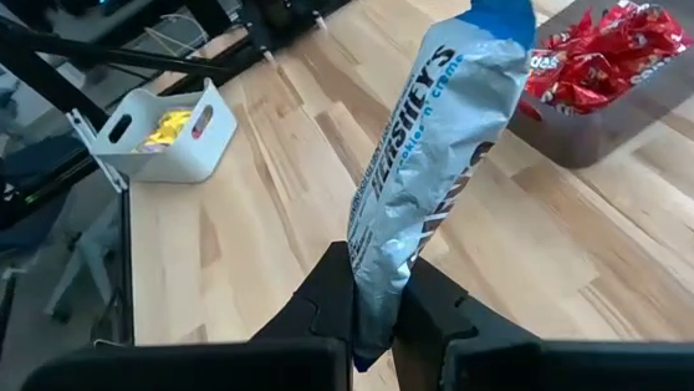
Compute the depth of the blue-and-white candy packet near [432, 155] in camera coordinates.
About 7.7 cm.
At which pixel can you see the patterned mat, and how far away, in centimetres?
The camera can't see the patterned mat from here.
